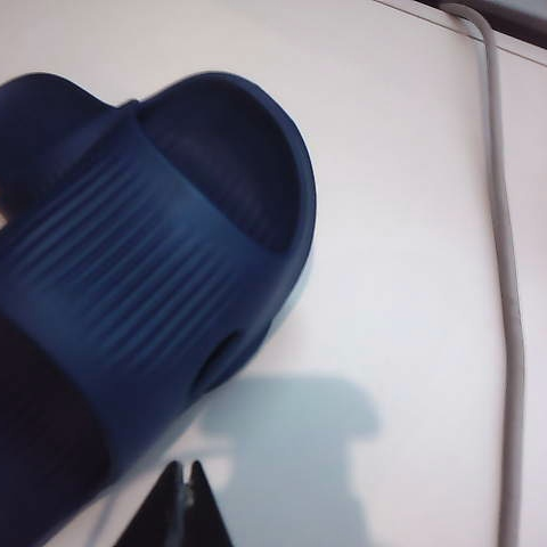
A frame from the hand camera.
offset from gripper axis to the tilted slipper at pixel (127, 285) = left 0.033 m / down 0.024 m
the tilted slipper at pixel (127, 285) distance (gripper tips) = 0.108 m
